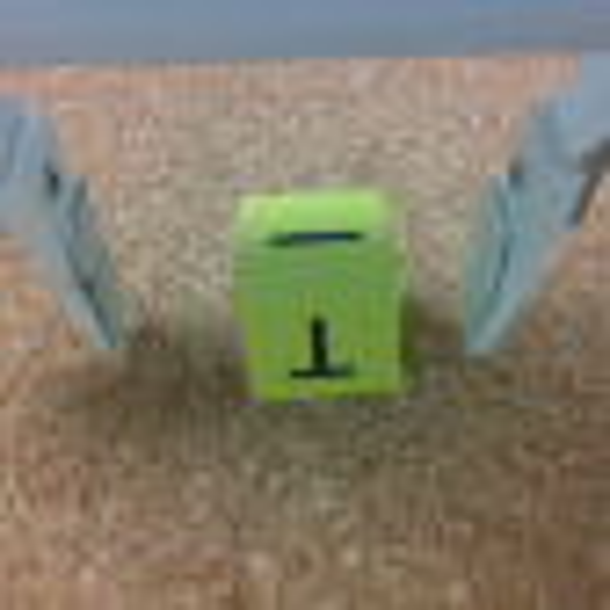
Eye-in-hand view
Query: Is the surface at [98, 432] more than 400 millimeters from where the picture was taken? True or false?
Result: False.
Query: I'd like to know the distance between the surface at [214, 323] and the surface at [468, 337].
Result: 65 millimeters.
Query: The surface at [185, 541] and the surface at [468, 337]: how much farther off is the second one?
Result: 24 millimeters.
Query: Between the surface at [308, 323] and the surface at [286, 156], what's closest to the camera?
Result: The surface at [308, 323].
